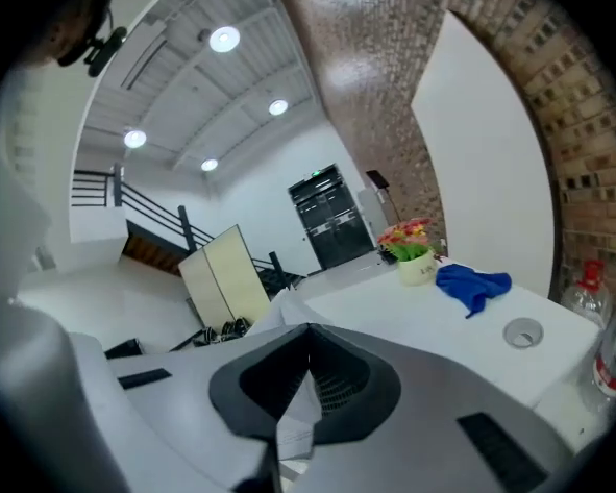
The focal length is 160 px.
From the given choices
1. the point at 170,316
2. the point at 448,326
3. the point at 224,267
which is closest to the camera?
the point at 448,326

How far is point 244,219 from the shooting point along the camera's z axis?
5.944 meters

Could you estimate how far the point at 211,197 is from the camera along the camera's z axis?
5.818 m

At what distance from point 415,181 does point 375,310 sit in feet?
6.682

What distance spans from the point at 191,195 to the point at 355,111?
228.40 inches

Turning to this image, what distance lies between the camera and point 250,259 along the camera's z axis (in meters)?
2.440

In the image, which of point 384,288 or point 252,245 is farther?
point 252,245

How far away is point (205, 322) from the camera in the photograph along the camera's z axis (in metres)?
2.775

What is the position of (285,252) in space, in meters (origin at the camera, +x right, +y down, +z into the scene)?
(-0.850, 0.230, 5.765)

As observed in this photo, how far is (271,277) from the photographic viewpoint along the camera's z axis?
497.1 cm

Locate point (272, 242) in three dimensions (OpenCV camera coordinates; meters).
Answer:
(-1.332, -0.159, 5.811)

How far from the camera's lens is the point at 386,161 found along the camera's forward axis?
2.271 metres

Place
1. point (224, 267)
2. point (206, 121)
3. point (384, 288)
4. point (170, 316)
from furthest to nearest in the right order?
point (206, 121) > point (170, 316) > point (224, 267) > point (384, 288)

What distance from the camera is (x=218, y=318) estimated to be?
8.823 feet

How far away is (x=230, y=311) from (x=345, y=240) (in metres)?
4.074

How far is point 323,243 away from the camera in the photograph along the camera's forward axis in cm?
548.7

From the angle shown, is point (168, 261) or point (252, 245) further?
point (252, 245)

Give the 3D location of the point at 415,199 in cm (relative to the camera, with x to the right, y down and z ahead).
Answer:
(151.3, -66.8, 191.3)

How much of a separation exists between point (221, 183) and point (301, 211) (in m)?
3.860

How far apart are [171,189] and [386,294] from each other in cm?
641.9

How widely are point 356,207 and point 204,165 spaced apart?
17.739 ft

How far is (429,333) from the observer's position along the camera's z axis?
22.2cm
